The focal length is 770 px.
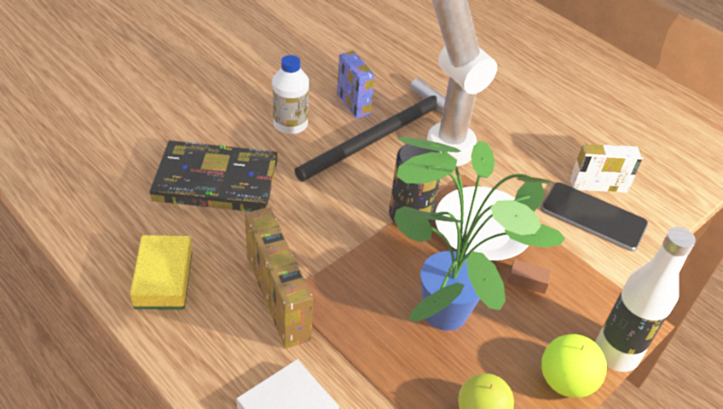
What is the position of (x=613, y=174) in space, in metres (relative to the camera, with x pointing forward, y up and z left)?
(1.208, 0.047, -0.394)

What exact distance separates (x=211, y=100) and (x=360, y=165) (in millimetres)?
292

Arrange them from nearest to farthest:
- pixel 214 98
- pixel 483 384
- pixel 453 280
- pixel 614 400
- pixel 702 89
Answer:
pixel 483 384 < pixel 453 280 < pixel 214 98 < pixel 702 89 < pixel 614 400

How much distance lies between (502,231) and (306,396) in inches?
15.99

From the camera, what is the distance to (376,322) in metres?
1.026

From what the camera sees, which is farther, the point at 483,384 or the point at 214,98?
the point at 214,98

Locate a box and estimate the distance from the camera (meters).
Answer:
[605,168], 1.199 meters

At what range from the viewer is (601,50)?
1511mm

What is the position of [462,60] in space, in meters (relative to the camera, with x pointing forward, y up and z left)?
(1.106, 0.207, -0.145)

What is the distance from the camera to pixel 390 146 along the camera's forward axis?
1273 millimetres

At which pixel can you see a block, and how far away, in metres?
[529, 276], 1.068 metres

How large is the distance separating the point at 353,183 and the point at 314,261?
16.9 centimetres

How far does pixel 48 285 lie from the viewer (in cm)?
202.1

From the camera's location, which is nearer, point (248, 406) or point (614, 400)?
point (248, 406)

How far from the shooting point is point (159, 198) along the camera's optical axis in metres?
1.144

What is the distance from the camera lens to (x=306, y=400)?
917mm

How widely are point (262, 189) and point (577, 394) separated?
1.730 feet

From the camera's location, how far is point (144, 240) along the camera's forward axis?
41.51 inches

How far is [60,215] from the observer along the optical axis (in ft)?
3.673

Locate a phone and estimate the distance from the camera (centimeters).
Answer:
[595,216], 118.4 centimeters
